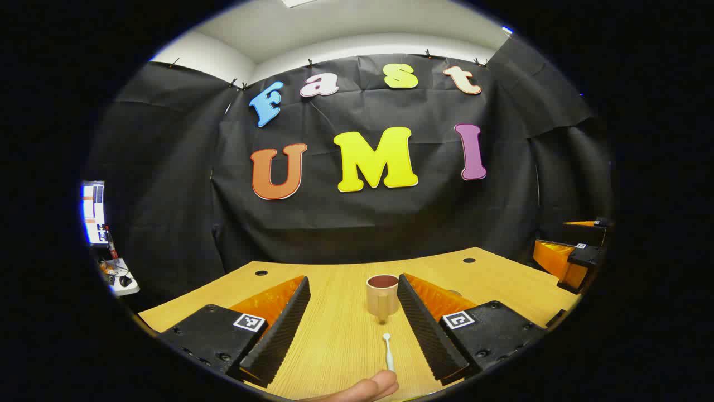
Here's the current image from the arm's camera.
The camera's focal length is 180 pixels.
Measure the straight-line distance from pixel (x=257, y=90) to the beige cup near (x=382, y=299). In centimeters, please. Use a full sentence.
In the real scene, pixel (x=257, y=90) and the beige cup near (x=382, y=299) are separated by 127.7 cm, point to point.

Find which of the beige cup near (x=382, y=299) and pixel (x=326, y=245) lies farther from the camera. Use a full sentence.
Looking at the beige cup near (x=382, y=299) and pixel (x=326, y=245), the one further back is pixel (x=326, y=245).

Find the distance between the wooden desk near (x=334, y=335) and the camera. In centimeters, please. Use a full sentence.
Measured from the camera, the wooden desk near (x=334, y=335) is 26.2 cm away.

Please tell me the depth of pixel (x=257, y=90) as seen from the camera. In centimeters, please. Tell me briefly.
Measured from the camera, pixel (x=257, y=90) is 74.8 cm away.

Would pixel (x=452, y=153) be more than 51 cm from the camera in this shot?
Yes

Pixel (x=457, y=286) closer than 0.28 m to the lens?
No

